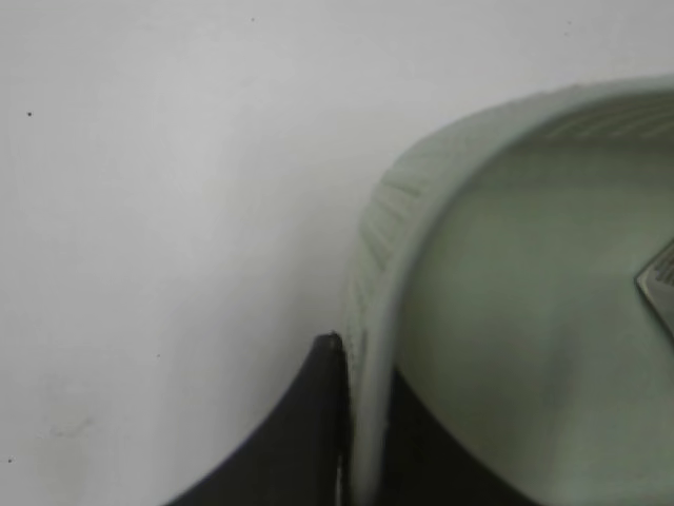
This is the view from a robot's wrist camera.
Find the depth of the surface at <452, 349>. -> ~18.1 centimeters.
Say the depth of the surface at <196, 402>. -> ~22.5 centimeters.
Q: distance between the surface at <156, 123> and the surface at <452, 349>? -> ~14.6 centimeters.
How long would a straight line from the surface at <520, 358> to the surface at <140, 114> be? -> ~17.5 centimeters.
